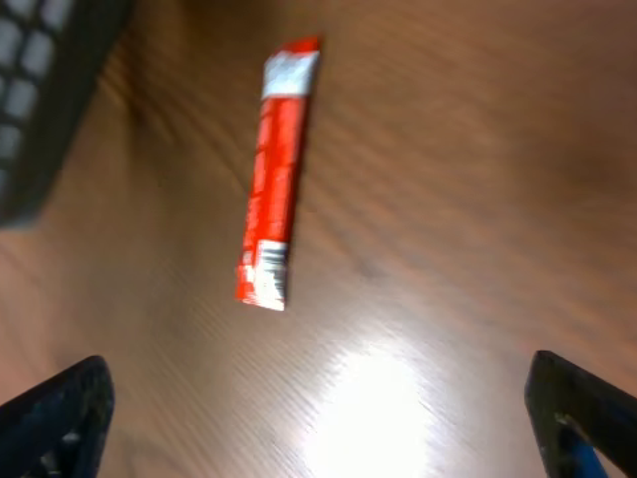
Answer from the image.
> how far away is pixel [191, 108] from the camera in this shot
29.6 centimeters or so.
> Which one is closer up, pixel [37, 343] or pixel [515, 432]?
It looks like pixel [515, 432] is nearer.
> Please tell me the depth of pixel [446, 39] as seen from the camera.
Estimated at 21.2 centimeters.
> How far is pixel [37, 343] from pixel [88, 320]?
Around 8.1 centimeters, point to point.
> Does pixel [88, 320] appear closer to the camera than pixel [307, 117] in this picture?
no
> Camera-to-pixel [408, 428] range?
21.9 centimeters or so.
